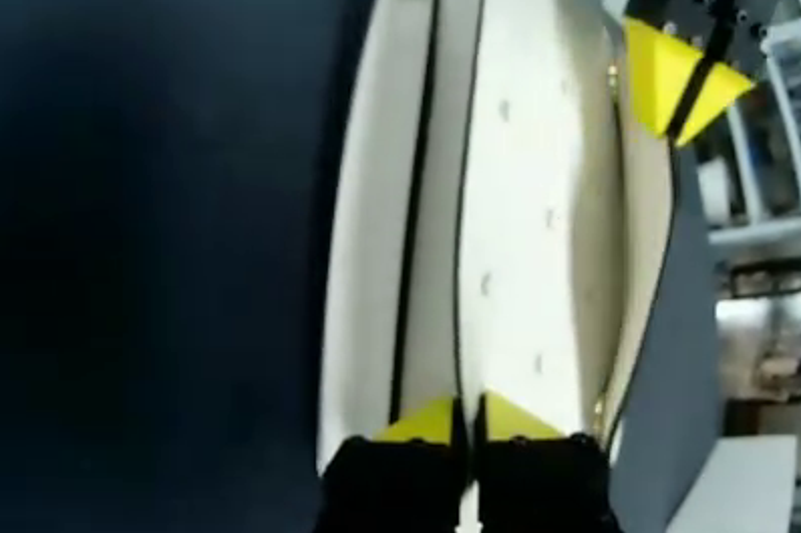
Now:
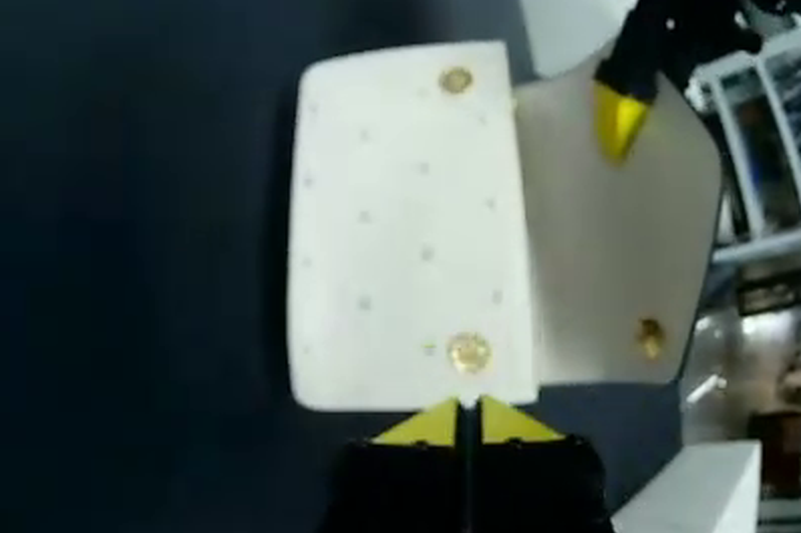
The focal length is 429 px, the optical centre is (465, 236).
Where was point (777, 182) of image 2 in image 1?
[770, 168]
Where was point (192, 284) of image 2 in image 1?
[151, 245]
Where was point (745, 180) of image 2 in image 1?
[744, 162]
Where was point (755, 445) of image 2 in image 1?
[788, 443]
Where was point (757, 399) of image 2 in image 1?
[733, 384]
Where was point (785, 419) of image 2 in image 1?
[762, 406]
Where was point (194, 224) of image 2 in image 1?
[162, 127]
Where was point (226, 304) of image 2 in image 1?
[217, 285]
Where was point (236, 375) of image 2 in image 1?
[239, 419]
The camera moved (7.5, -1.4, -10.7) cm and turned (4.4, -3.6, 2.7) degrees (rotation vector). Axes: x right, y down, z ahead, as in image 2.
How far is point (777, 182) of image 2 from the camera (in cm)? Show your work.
Match in image 1: (770, 168)
Lens distortion: too large to triangulate
Depth by eye: about 211.2 cm
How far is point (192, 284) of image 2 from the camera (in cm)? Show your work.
Match in image 1: (151, 245)
Lens distortion: too large to triangulate
Depth by eye: about 21.2 cm
